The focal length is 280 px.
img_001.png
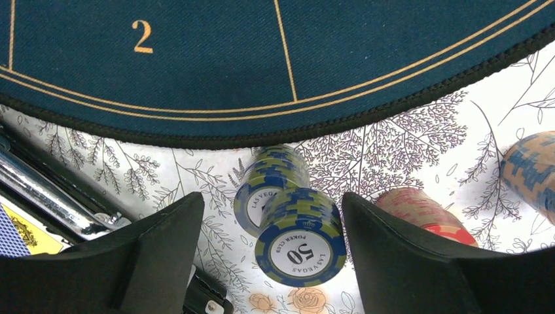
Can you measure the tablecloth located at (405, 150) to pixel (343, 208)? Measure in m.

0.054 m

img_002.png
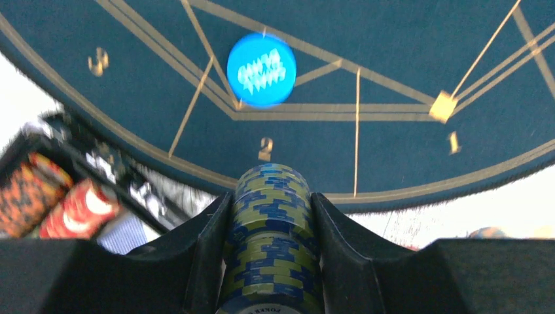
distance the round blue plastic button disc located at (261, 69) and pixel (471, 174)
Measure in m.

0.194 m

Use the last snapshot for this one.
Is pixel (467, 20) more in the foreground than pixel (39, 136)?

Yes

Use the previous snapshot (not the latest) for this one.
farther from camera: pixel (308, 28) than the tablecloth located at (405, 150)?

No

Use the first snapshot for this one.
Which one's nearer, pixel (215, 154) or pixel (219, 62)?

Pixel (219, 62)

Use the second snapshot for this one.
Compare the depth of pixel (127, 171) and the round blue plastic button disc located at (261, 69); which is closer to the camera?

The round blue plastic button disc located at (261, 69)

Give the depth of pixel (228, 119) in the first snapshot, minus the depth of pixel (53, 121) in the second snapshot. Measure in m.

-0.048 m

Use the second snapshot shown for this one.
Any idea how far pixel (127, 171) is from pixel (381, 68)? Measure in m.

0.218 m

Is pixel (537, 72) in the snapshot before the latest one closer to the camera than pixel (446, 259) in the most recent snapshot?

No

